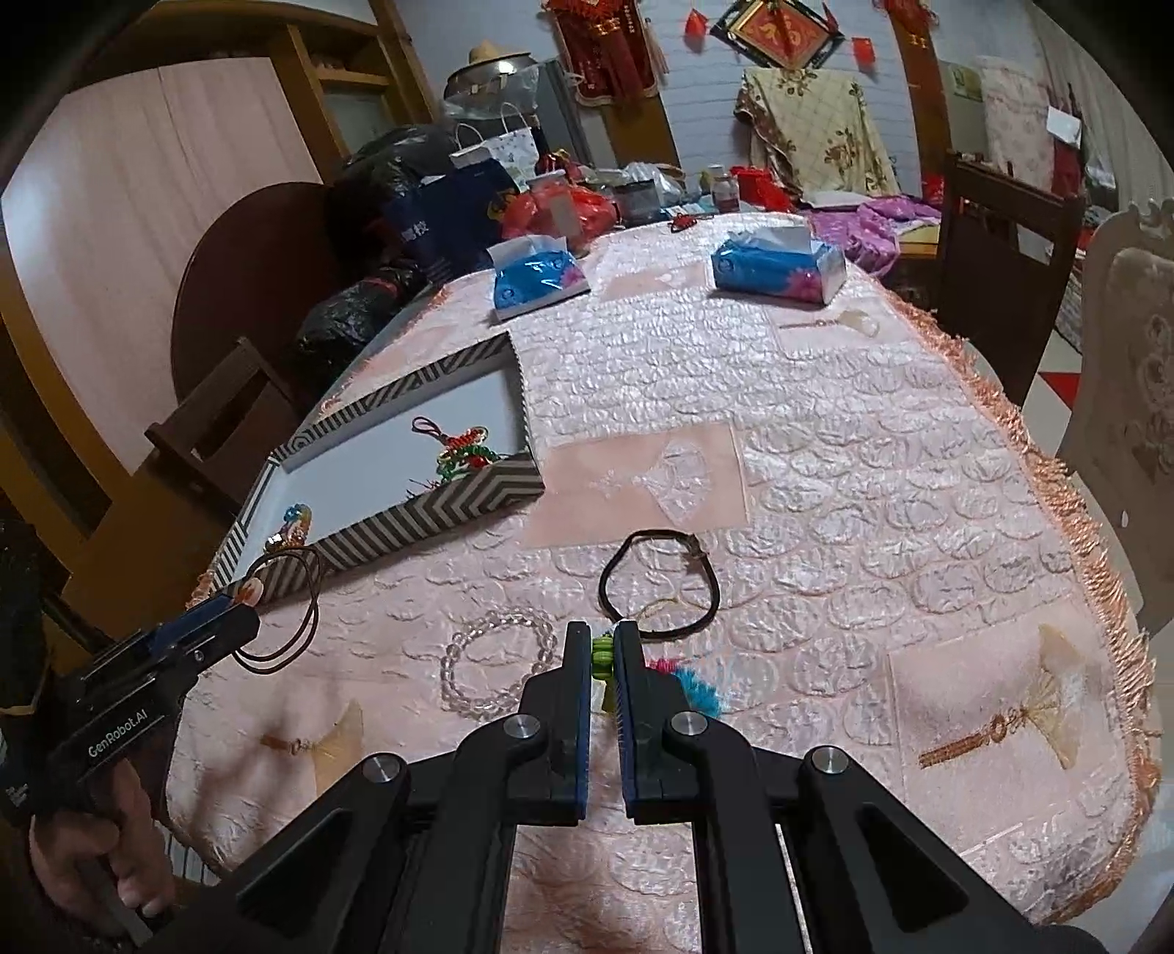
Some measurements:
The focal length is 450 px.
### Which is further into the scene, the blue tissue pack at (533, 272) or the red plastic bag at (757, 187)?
the red plastic bag

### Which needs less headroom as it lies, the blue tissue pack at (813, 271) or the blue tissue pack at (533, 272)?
the blue tissue pack at (813, 271)

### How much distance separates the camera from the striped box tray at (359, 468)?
415 mm

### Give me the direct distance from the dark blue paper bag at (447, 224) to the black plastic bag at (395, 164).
544 mm

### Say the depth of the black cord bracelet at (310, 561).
298 mm

